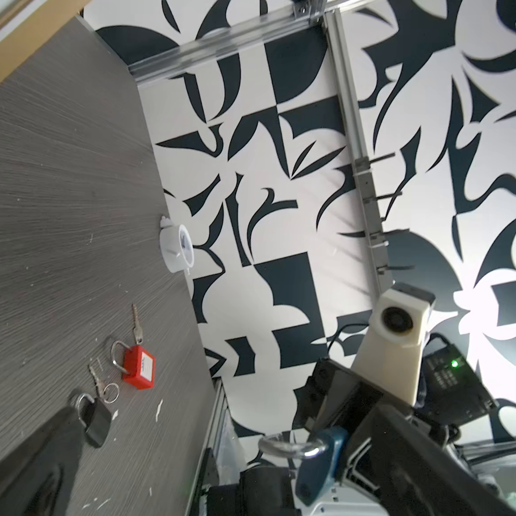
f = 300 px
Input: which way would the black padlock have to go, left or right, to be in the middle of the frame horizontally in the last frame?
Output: Right.
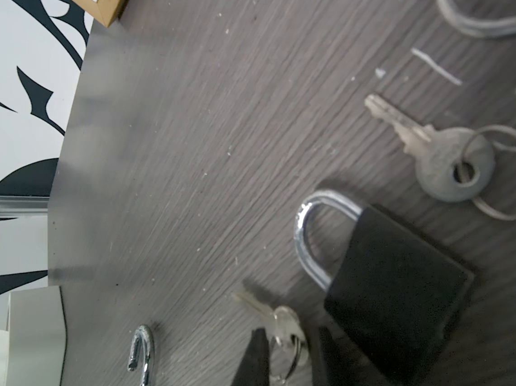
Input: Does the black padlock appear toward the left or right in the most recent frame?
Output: Right.
